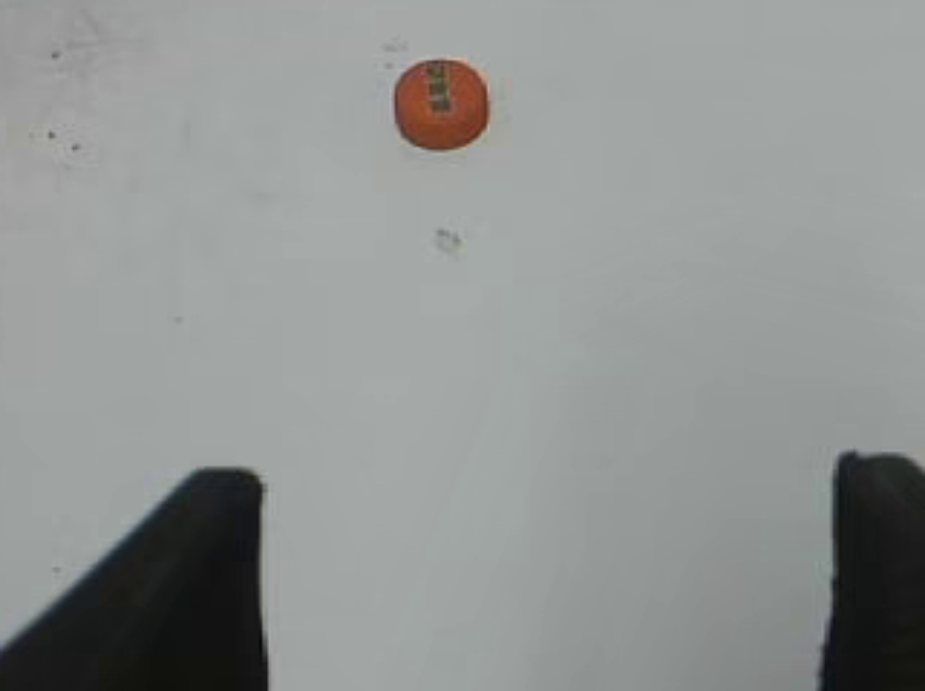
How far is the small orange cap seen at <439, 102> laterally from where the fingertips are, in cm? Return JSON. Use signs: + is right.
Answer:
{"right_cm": -2.9}
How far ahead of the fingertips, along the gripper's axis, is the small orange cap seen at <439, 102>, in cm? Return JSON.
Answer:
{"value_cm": 32.0}
